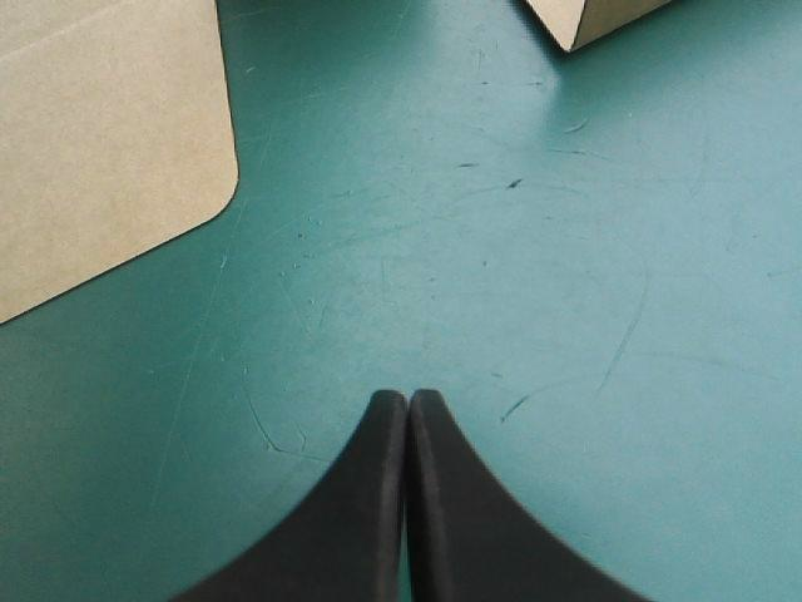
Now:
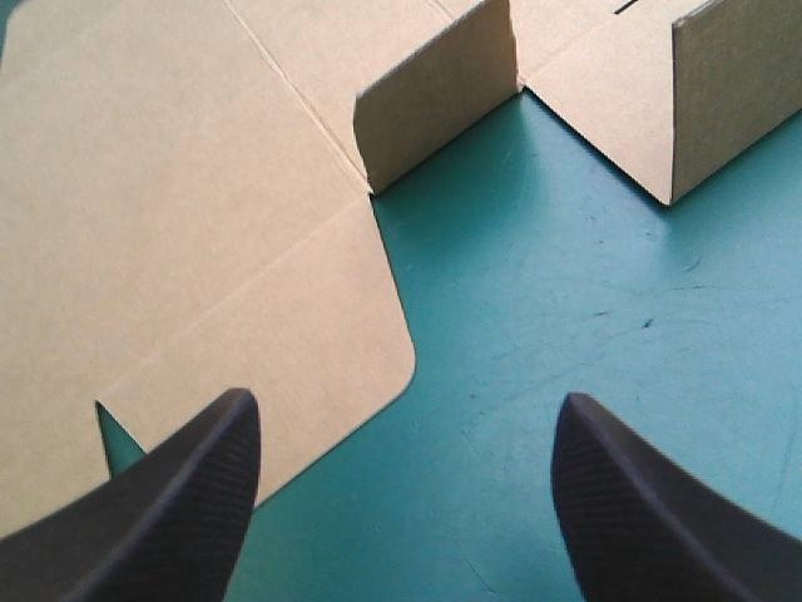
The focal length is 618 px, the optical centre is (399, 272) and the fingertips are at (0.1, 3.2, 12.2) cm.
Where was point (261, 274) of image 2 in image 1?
[45, 39]
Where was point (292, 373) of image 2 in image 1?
[70, 173]
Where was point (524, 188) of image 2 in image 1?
[410, 2]
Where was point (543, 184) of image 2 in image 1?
[432, 3]
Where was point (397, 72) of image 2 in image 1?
out of view
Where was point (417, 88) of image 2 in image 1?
out of view
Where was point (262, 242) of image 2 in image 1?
[53, 0]
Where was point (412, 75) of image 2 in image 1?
out of view
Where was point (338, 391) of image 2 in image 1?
[129, 205]
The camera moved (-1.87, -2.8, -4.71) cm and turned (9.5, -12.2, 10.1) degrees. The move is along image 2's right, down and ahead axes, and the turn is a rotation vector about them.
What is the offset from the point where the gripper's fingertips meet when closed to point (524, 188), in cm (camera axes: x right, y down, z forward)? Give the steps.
In image 1: (410, 2)
Lens distortion: small
Corrected for the turn = (410, 2) rotated by (-9.5, 12.2, -10.1) degrees = (502, 104)
Disparity in y = 104 − 188 = -84 px
Pixels from centre = 104 − 272 = -168 px
Depth = (focal length × move down − pixels from centre × move ahead) / disparity = (618 × (-2.8) − (-168) × (-4.71)) / (-84) = (-1730.4 − 791.28) / (-84) = -2521.68 / (-84) = 30.0 cm
Right of the camera = (x − centre x) × depth / focal length = (524 − 399) × 30.0 / 618 = 6.1 cm
Down from the camera = (y − centre y) × depth / focal length = (188 − 272) × 30.0 / 618 = -4.1 cm
From the fingertips = (right, down, depth) − fingertips = (6.1, -4.1, 30.0) − (0.1, 3.2, 12.2) = (6.0, -7.3, 17.8) cm
Between the fingers? no
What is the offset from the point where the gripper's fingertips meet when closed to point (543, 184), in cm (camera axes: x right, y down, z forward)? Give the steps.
In image 1: (432, 3)
Lens distortion: small
Corrected for the turn = (432, 3) rotated by (-9.5, 12.2, -10.1) degrees = (523, 99)
Disparity in y = 99 − 184 = -85 px
Pixels from centre = 99 − 272 = -173 px
Depth = (focal length × move down − pixels from centre × move ahead) / disparity = (618 × (-2.8) − (-173) × (-4.71)) / (-85) = (-1730.4 − 814.83) / (-85) = -2545.23 / (-85) = 29.9 cm
Right of the camera = (x − centre x) × depth / focal length = (543 − 399) × 29.9 / 618 = 7.0 cm
Down from the camera = (y − centre y) × depth / focal length = (184 − 272) × 29.9 / 618 = -4.3 cm
From the fingertips = (right, down, depth) − fingertips = (7.0, -4.3, 29.9) − (0.1, 3.2, 12.2) = (6.9, -7.5, 17.7) cm
Between the fingers? no
